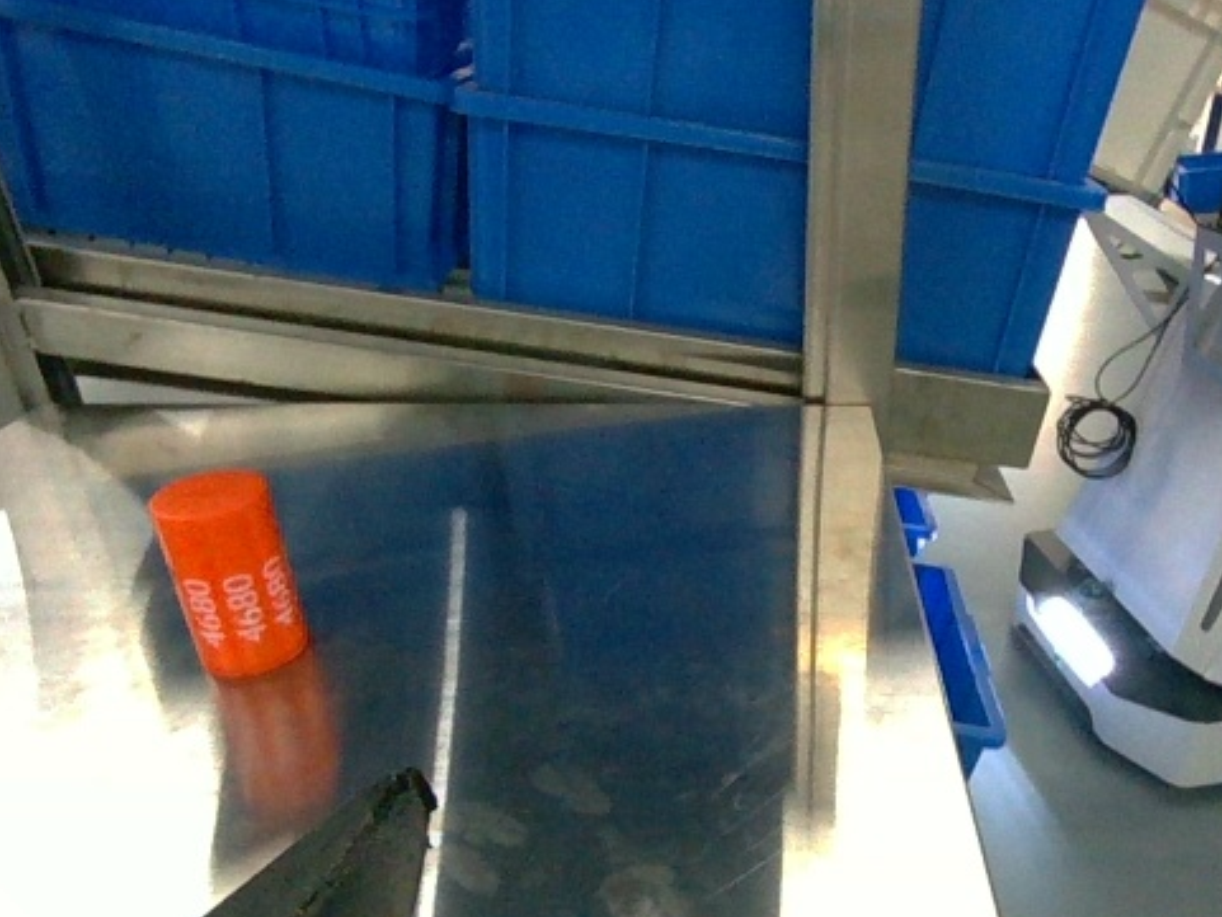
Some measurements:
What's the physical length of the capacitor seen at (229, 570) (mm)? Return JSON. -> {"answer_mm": 94}
